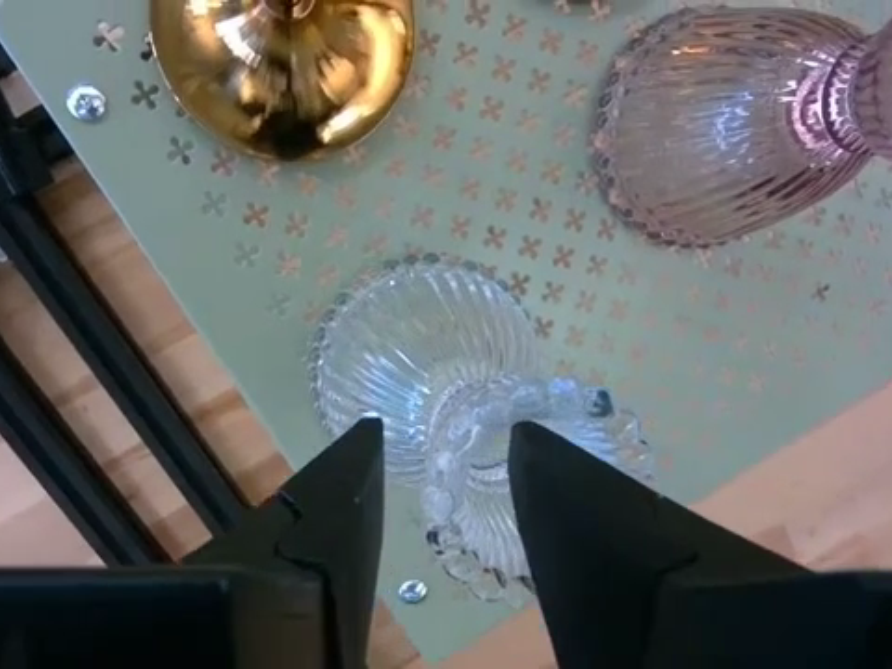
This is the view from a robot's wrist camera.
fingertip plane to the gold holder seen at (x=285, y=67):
6.3 cm
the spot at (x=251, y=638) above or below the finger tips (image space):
below
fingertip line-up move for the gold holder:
3.7 cm to the left, 6.8 cm up
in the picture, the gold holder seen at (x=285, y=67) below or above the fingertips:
above
